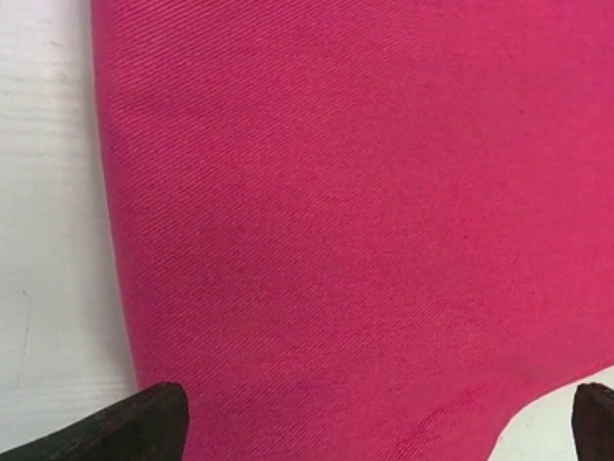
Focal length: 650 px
How far left or right of the fingertips is the cloth at pixel [481, 200]? (Unit: mm) Positive means right.
Answer:
+39
Teleop check — nudging the hand 70 mm forward, would it still be short of the cloth at pixel [481, 200]? (yes/no)
Answer:
yes
